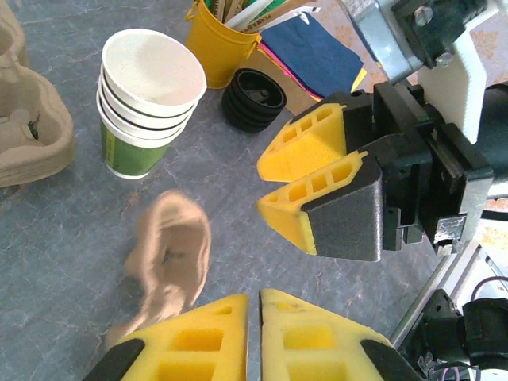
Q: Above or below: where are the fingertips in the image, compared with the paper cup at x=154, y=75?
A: below
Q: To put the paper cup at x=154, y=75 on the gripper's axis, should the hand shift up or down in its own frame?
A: up
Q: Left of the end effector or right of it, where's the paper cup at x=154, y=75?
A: left
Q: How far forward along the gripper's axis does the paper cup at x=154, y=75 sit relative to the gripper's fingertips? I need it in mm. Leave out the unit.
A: 217
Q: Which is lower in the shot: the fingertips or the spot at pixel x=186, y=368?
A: the spot at pixel x=186, y=368
